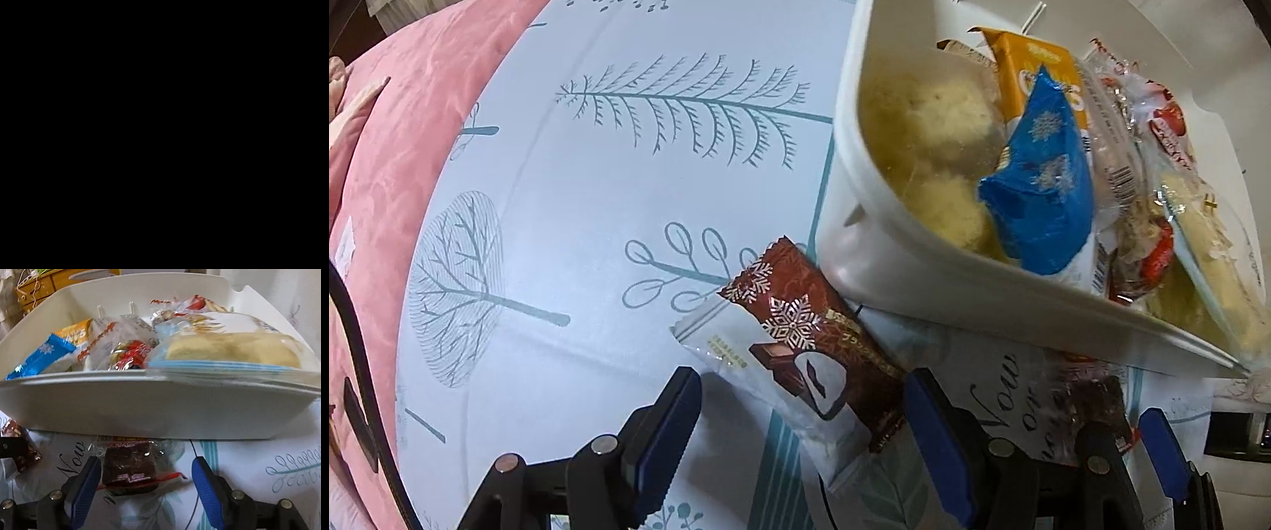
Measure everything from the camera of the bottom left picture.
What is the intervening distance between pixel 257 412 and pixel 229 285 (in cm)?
24.1

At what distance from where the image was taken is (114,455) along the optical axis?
0.12 meters

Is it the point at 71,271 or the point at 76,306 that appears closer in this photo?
the point at 76,306

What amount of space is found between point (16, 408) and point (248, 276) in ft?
1.56

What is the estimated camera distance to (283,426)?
4.74 inches

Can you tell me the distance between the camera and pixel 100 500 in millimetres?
121

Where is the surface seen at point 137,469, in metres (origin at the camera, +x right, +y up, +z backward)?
(-0.015, -0.048, -0.115)

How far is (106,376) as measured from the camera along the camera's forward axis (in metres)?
0.08

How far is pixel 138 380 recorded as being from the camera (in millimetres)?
83

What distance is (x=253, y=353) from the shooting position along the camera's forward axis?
0.308 ft

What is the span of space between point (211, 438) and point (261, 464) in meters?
0.06

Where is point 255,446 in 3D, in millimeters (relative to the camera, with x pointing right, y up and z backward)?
(90, -42, -147)

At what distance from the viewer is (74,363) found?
0.500 feet

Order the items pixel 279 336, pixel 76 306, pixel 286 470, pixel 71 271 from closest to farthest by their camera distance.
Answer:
1. pixel 279 336
2. pixel 286 470
3. pixel 76 306
4. pixel 71 271

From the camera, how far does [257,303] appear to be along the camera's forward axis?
0.605 ft

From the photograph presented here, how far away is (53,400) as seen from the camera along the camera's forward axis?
100 mm

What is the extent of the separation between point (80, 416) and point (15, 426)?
115mm

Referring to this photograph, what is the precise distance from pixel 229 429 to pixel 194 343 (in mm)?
68

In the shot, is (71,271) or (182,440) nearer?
(182,440)

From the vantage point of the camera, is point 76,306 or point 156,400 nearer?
point 156,400

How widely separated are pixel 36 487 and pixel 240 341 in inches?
8.13

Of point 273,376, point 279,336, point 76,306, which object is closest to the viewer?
point 273,376

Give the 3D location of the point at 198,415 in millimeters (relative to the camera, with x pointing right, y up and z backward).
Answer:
(24, -9, -109)
